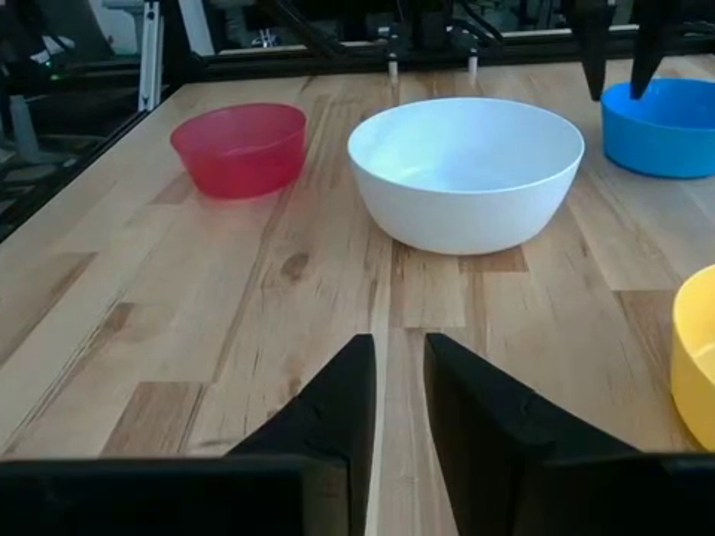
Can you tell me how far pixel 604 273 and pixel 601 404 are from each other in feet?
0.347

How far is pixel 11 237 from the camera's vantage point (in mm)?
398

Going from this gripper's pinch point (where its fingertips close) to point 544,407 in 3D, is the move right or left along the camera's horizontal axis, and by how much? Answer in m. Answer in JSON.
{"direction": "right", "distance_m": 0.017}

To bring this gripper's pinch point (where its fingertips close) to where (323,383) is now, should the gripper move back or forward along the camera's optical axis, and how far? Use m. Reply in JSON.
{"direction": "back", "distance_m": 0.031}

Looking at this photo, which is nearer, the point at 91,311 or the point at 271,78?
the point at 91,311

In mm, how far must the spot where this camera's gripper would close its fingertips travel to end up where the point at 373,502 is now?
123

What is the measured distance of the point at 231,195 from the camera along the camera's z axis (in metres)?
0.420

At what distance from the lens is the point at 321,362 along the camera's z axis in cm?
26.6

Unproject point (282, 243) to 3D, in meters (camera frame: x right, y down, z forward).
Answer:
(-0.057, -0.018, 0.363)

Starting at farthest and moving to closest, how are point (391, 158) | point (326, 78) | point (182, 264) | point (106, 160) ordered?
point (326, 78), point (106, 160), point (391, 158), point (182, 264)

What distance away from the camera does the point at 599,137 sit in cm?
46.8

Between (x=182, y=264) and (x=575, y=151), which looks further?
(x=182, y=264)

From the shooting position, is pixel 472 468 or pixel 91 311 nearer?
pixel 472 468

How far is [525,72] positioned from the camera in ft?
2.129

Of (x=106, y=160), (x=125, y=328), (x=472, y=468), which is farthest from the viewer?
(x=106, y=160)

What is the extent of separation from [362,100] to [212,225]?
0.305 meters

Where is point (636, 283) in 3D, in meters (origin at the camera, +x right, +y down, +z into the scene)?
(0.172, 0.010, 0.297)

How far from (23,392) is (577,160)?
354mm

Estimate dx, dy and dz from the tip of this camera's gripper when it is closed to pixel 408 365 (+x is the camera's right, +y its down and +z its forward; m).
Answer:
(0.018, 0.034, 0.151)

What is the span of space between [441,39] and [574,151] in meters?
0.420

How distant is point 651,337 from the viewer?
262 mm

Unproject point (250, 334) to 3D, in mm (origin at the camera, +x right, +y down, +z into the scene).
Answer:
(-64, 40, 288)

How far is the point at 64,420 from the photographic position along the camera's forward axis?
24.7 centimetres

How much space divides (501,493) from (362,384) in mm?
26

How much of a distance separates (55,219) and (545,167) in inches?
16.21

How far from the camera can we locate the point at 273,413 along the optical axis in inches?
9.54

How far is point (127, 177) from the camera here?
0.476 meters
